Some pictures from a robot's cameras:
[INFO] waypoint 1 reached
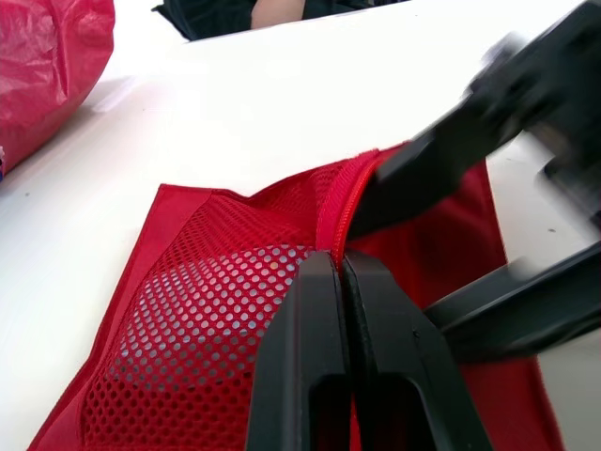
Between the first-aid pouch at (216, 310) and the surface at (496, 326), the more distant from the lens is the first-aid pouch at (216, 310).
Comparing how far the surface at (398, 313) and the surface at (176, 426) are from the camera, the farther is the surface at (176, 426).
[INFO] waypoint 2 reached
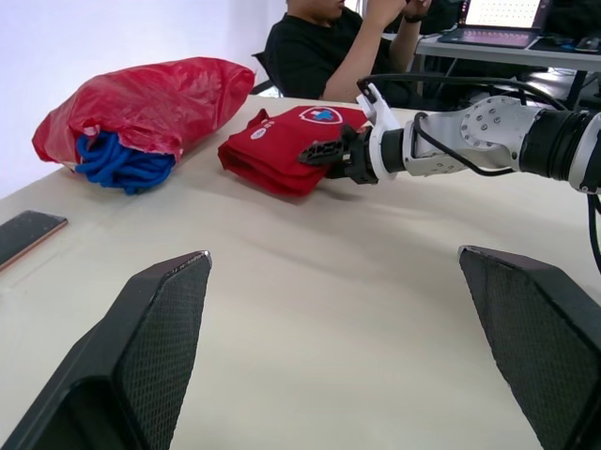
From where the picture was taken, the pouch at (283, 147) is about 0.47 m away.
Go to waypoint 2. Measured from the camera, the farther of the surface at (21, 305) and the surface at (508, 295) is the surface at (21, 305).
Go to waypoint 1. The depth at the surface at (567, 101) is 0.10 m.
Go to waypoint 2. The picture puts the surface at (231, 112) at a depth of 0.59 m.
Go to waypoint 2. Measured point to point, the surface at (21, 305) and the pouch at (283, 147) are 0.32 m apart.
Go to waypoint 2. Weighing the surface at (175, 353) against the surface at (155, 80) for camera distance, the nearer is the surface at (175, 353).
